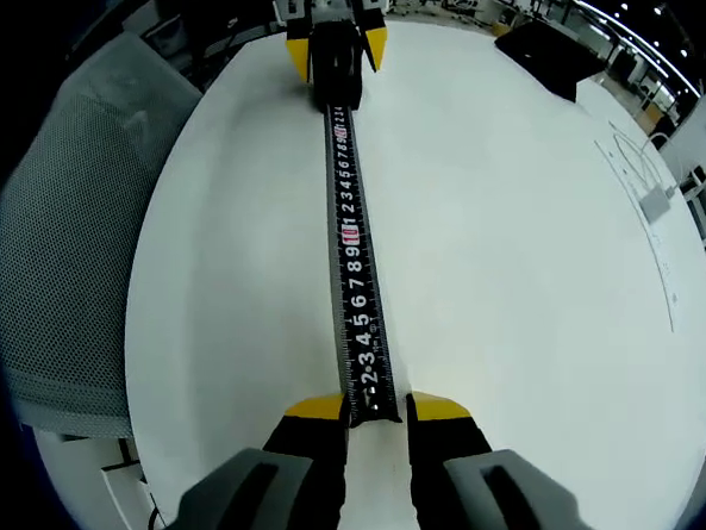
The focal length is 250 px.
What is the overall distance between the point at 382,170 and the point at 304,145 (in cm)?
7.3

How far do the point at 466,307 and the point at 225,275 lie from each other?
15.7 cm

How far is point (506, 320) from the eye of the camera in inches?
5.41

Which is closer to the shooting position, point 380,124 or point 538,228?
point 538,228

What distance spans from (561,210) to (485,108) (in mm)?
144

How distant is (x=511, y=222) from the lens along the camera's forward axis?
164 millimetres

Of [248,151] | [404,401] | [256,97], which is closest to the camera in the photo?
[404,401]

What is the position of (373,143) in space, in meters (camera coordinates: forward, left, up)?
(0.194, -0.016, 0.102)

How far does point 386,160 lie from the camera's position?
0.187m

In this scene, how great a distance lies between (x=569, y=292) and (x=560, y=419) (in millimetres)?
98

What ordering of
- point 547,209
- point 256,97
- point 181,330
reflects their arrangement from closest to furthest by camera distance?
point 181,330 → point 547,209 → point 256,97

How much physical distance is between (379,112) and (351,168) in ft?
0.306

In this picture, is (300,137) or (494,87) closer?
(300,137)

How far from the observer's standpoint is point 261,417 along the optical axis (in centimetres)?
12.2

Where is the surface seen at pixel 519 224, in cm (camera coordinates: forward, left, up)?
(16.3, -12.7, 3.3)

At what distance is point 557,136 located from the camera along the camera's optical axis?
8.28 inches

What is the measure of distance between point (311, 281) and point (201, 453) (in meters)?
0.144

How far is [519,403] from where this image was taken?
0.117 m

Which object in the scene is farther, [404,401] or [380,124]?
[380,124]

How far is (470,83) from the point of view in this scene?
243mm

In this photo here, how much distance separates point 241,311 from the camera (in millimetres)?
147

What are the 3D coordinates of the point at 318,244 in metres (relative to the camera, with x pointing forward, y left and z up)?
(0.161, 0.022, 0.013)

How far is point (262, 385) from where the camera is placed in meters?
0.130
